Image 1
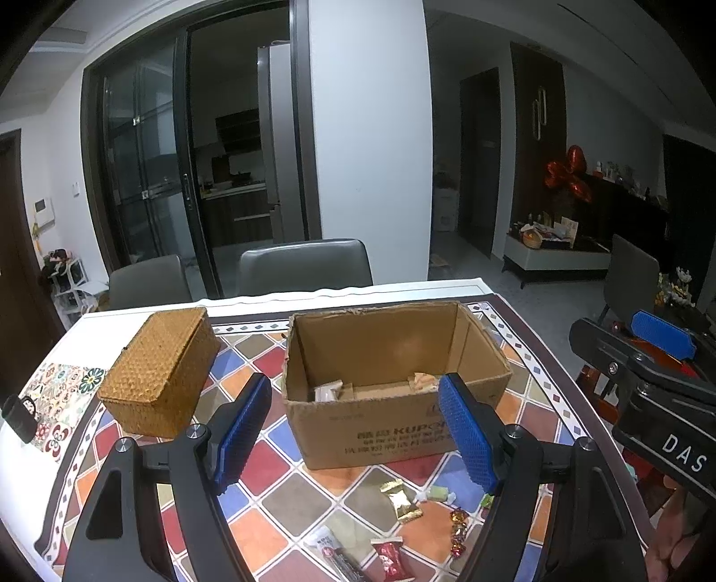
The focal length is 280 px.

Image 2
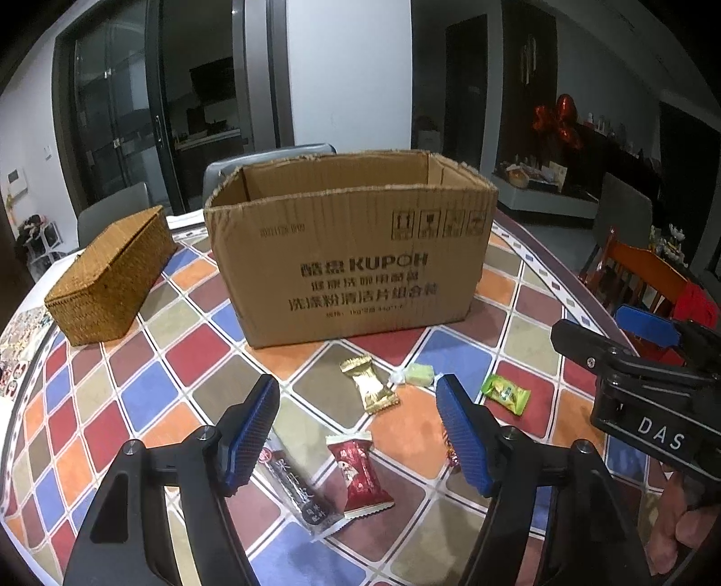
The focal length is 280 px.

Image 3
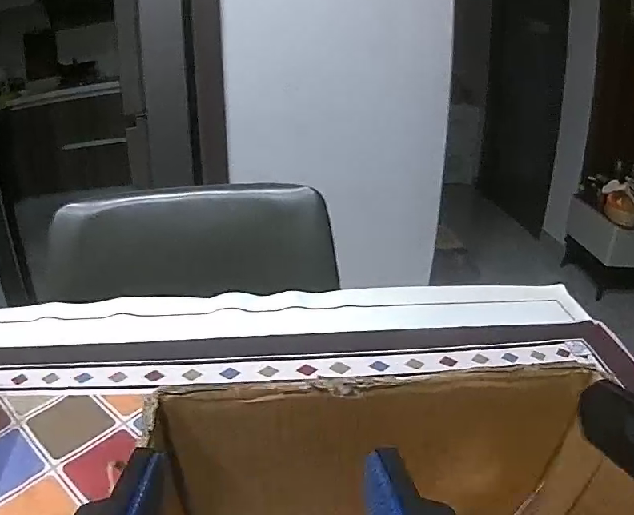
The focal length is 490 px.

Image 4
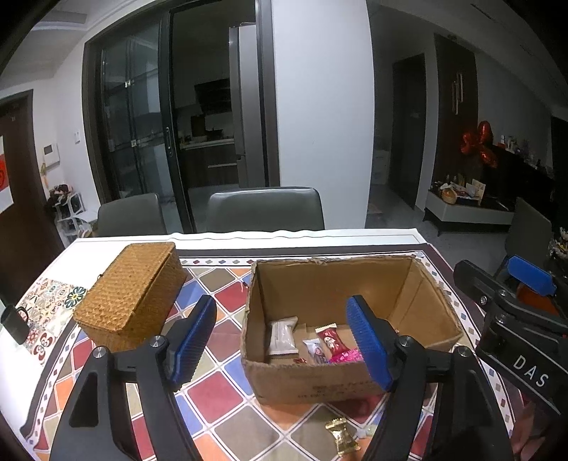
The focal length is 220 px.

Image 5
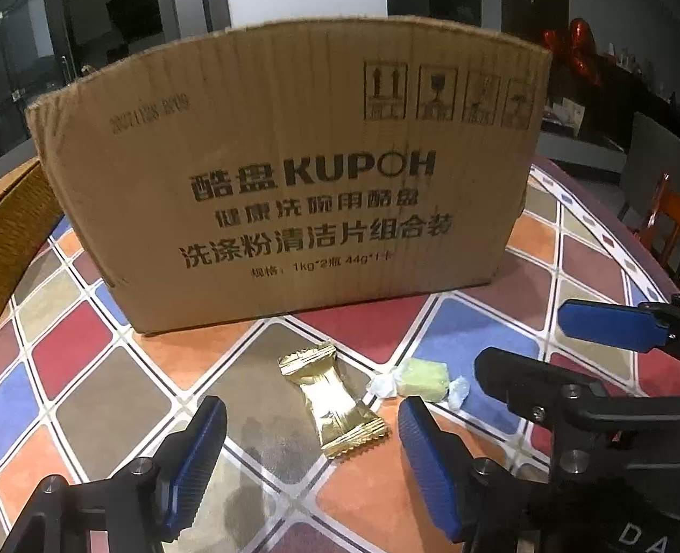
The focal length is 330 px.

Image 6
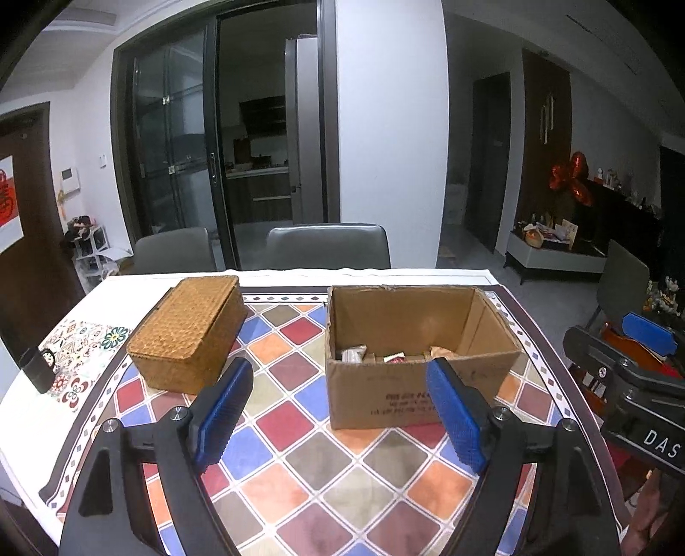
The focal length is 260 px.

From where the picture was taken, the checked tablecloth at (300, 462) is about 11.6 inches away.
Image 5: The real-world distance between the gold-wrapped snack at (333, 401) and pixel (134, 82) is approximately 6.1 inches.
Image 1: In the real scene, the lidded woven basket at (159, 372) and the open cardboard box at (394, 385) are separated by 14.8 inches, point to point.
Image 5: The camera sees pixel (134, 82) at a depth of 3.4 inches.
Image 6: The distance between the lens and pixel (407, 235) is 58.2 inches.
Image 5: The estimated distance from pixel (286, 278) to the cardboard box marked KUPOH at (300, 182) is 2.1 inches.
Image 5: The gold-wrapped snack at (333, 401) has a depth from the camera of 5.6 inches.
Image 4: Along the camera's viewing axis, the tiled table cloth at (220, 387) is 10.5 inches out.
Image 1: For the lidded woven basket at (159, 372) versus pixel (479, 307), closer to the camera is the lidded woven basket at (159, 372).
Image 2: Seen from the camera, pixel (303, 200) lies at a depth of 6.9 inches.
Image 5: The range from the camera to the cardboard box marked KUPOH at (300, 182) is 5.2 inches.
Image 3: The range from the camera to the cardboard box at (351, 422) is 8.8 inches.
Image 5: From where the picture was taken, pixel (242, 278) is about 6.4 inches away.
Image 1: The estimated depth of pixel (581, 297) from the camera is 77.6 inches.
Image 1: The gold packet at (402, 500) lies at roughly 10.3 inches from the camera.
